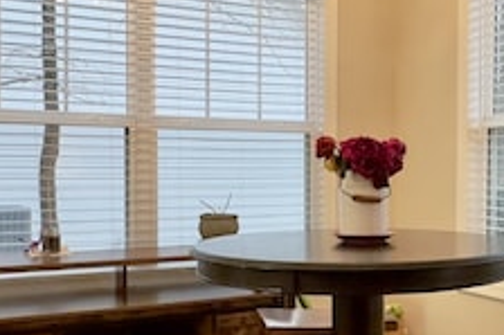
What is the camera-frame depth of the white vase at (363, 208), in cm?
191.4
